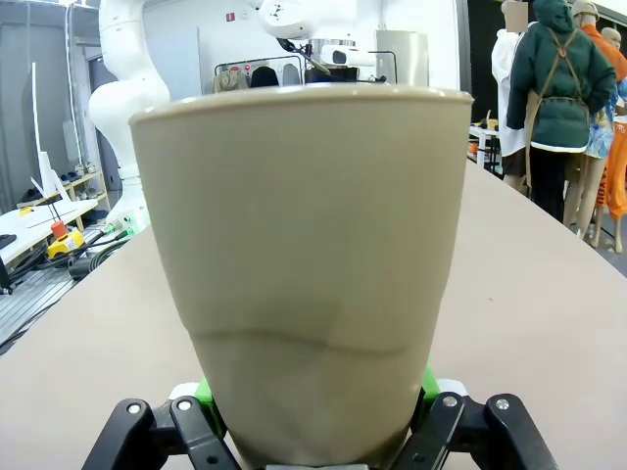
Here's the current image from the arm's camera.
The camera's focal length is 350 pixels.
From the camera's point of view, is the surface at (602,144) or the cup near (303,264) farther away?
The surface at (602,144)
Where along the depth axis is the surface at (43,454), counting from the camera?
14.2 centimetres
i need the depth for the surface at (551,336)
21.6 centimetres
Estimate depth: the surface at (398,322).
7.2 centimetres
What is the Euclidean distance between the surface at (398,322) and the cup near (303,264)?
2.5 centimetres
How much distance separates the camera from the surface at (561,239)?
35.5 centimetres
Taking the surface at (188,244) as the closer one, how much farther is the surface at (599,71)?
113.1 centimetres
